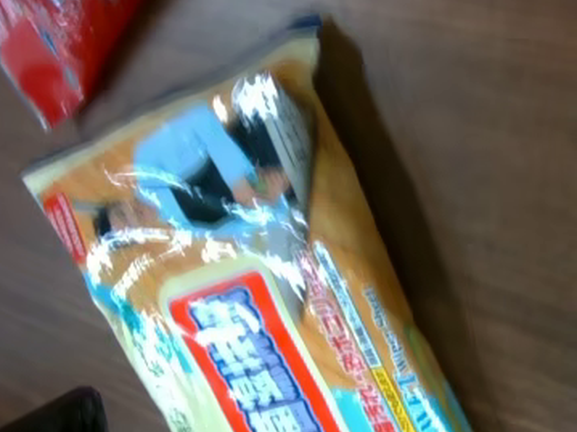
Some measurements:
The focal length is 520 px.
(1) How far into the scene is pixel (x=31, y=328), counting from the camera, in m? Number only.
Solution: 0.301
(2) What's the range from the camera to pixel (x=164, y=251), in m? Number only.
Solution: 0.190
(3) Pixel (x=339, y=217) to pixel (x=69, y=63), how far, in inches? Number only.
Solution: 5.0
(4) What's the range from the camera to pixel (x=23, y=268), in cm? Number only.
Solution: 28.9
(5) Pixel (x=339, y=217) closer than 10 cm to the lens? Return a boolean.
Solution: False
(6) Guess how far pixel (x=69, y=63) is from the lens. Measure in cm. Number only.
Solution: 21.6
